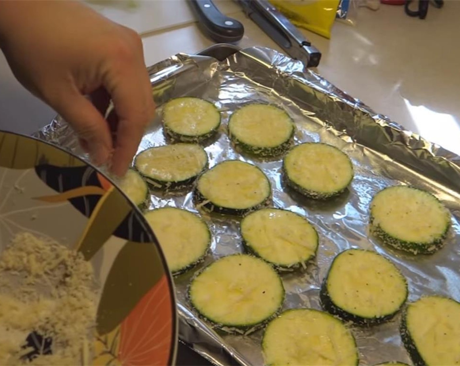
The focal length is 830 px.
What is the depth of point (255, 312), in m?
0.466
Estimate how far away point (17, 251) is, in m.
0.411
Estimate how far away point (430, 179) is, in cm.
56.9
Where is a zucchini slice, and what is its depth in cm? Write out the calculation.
Pixel: (238, 292)
Edges: (188, 293), (284, 291)
Apparent size = √((284 - 188)² + (293 - 291)²) = 96 px
Physical size ≈ 5.5 cm
Distance from the camera = focal length · physical size / apparent size = 830 · 5.5 / 96 = 47.6 cm
